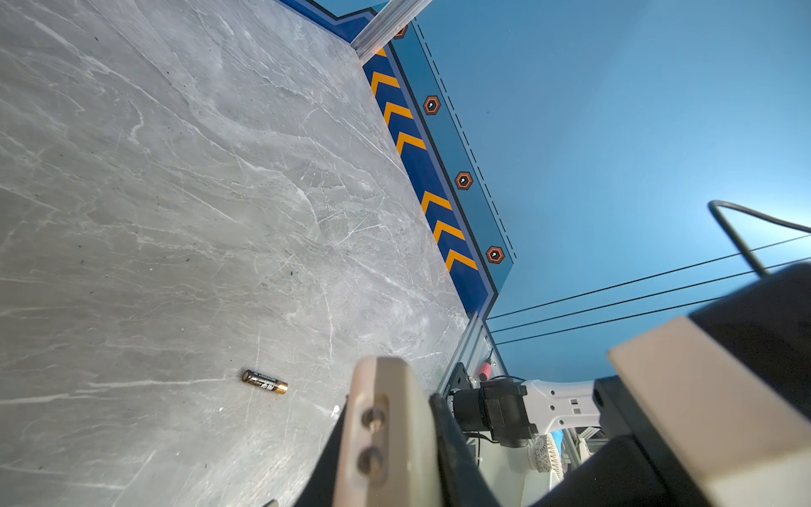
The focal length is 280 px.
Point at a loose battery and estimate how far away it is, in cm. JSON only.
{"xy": [264, 381], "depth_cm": 26.6}
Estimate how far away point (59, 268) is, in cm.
19.2
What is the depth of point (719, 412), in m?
0.057
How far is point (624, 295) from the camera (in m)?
0.633
